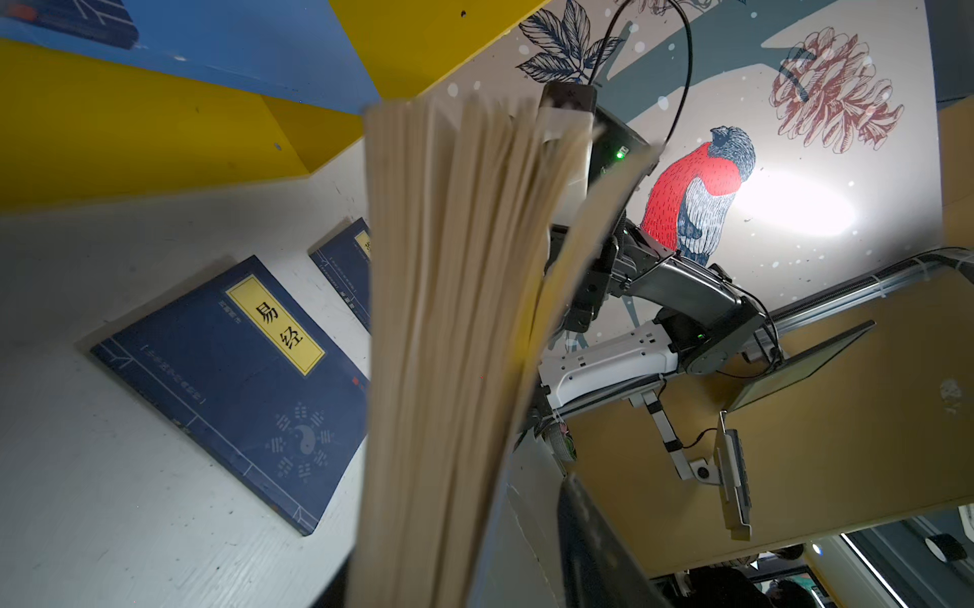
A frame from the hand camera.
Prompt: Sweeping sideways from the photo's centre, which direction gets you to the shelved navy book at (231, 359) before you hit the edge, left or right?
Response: left

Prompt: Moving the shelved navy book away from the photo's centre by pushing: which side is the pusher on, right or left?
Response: right

